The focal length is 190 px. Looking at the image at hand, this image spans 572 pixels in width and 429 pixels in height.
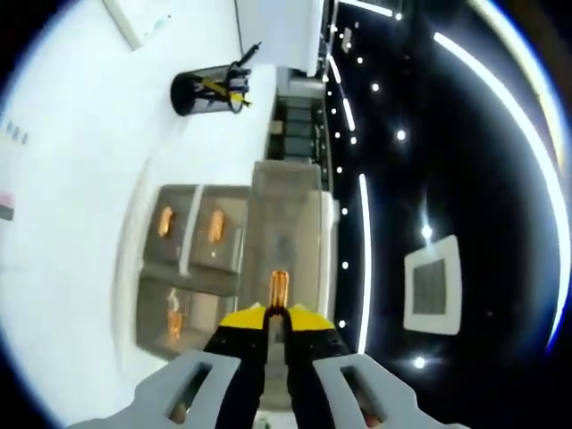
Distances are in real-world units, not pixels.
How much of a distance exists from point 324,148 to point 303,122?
105.7 cm

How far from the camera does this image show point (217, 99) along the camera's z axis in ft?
0.710

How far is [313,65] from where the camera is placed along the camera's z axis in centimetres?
44.8

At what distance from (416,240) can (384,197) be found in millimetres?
1175

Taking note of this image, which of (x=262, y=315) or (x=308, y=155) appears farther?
(x=308, y=155)

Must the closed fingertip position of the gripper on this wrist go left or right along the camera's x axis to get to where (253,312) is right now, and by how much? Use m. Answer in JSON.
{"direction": "left", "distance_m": 0.026}

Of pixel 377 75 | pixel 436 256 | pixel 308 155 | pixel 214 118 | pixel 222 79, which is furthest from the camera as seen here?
pixel 308 155

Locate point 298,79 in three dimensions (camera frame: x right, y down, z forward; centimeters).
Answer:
(59.9, -454.6, 485.5)

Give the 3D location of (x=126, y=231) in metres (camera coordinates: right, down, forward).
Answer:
(-0.177, 0.012, 0.165)

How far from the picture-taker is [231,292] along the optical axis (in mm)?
177

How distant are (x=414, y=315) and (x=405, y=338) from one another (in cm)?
78.5

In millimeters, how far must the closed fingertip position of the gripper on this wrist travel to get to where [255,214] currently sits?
73

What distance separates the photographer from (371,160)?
360.1cm

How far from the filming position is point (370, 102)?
3.354 metres

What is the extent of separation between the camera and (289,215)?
153 millimetres

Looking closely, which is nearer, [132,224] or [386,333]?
[132,224]

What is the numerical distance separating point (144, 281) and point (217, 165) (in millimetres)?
340

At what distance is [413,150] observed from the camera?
7.498 ft

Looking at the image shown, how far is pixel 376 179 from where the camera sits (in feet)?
11.230

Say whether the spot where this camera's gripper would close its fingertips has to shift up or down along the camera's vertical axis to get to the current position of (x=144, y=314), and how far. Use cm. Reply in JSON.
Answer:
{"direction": "down", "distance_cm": 5.6}

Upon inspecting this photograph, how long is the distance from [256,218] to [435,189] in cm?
271.1

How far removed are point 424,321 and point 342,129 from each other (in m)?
5.008

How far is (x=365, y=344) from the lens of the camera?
2.852 m

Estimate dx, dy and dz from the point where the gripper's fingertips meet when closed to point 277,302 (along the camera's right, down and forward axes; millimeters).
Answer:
(-13, -6, -19)

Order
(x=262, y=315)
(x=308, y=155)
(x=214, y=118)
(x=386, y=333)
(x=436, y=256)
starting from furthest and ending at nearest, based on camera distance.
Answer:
(x=308, y=155), (x=386, y=333), (x=436, y=256), (x=214, y=118), (x=262, y=315)

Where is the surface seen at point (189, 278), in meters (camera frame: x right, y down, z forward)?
(-0.097, 0.061, 0.181)
